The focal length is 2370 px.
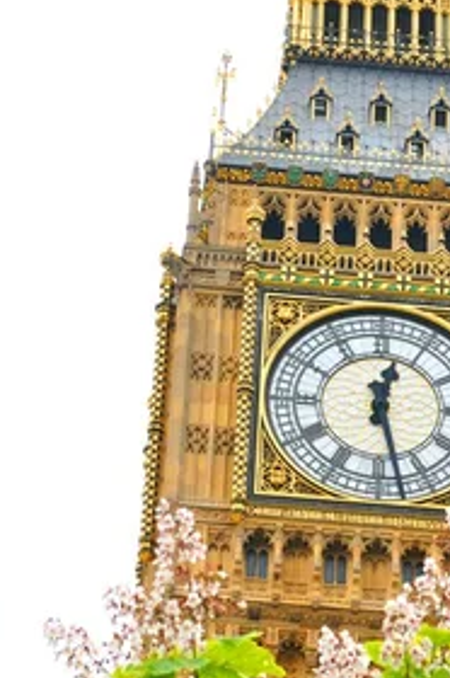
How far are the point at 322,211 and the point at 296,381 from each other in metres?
6.54

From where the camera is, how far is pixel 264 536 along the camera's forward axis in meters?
53.7

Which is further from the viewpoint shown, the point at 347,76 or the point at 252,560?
the point at 347,76

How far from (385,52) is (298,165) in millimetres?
7022

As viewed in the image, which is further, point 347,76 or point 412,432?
point 347,76

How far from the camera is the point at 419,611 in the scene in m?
18.7

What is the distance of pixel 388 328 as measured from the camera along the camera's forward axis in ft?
186

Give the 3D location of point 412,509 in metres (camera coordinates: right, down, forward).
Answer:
(4.25, 3.87, 53.69)

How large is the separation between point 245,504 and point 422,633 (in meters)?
35.0

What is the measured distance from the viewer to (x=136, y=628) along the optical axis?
59.3 feet

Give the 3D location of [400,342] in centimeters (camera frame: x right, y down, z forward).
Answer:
(418, 9, 5629)

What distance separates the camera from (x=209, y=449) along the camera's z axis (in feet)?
181

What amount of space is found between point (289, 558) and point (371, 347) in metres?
5.75

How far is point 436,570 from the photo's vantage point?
19.8 m

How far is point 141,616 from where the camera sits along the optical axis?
59.5 ft

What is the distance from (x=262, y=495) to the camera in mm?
53781

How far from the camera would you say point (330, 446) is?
54.6 m

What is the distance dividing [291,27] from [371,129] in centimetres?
542

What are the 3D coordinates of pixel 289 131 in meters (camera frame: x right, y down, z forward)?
(1.72, -5.55, 63.46)

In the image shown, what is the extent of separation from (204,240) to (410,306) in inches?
236
